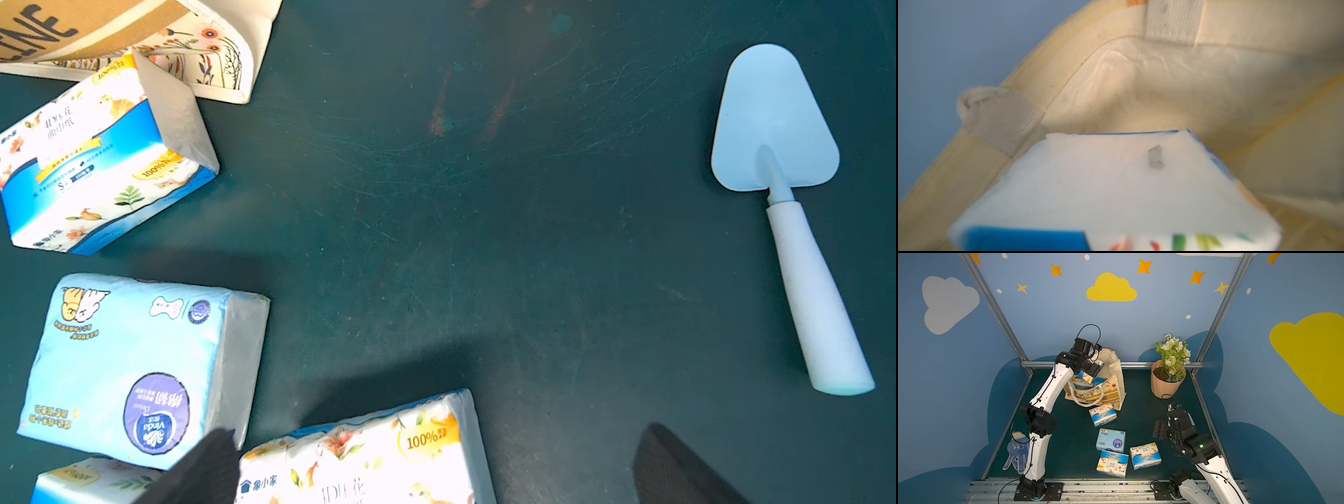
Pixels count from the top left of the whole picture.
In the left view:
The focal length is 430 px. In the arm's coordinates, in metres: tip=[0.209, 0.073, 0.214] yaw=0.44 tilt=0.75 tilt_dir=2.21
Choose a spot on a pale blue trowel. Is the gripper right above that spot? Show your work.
Pale blue trowel: pixel (788, 198)
Spot straight below the gripper: (484, 381)
Error right in the picture ≈ 0.196 m
Error up in the picture ≈ 0.107 m
Picture right, in the arm's axes = (cos(yaw), sin(yaw)) = (cos(0.44), sin(0.44)) = (0.905, 0.426)
Picture up, in the arm's axes = (-sin(yaw), cos(yaw)) = (-0.426, 0.905)
Move = error right × picture right + error up × picture up = 0.196 × (0.905, 0.426) + 0.107 × (-0.426, 0.905) = (0.132, 0.180) m
Goal = tip + move = (0.209, 0.073) + (0.132, 0.180) = (0.341, 0.253) m
Distance to move = √(0.132² + 0.180²) = 0.223 m
Lined up (within 0.02 m)? 0.223 ≥ 0.02, so no
